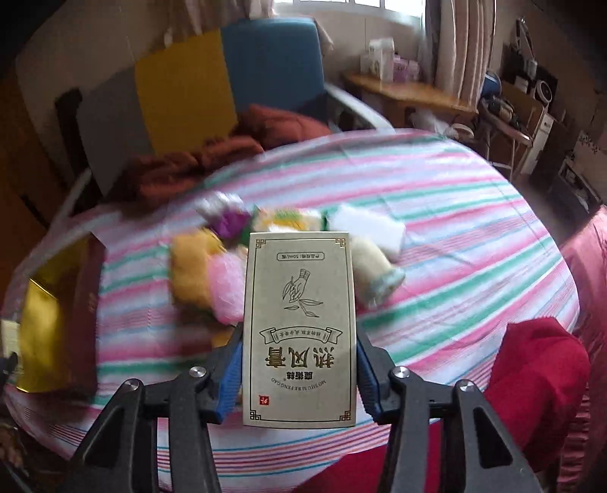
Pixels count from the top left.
> If a lamp at the camera lit two equally pale objects, which would get more light, the white bar or the yellow sponge?
1: the yellow sponge
2: the white bar
1
> After trading the spots of the white bar and the yellow sponge, which way would the yellow sponge have moved in the picture, right or left?
1: right
2: left
1
> By the rule that equal-sized things look smaller with distance, which of two equal-sized objects at these positions would seem smallest, the white bar or the yellow sponge?
1: the white bar
2: the yellow sponge
1
> Would pulling the yellow sponge toward the cream roll mean dragging it to the right in the image?
1: yes
2: no
1
> If someone named the wrong side of the pink roller for the white bar from the camera's view, which side would a correction say: right or left?
1: right
2: left
1
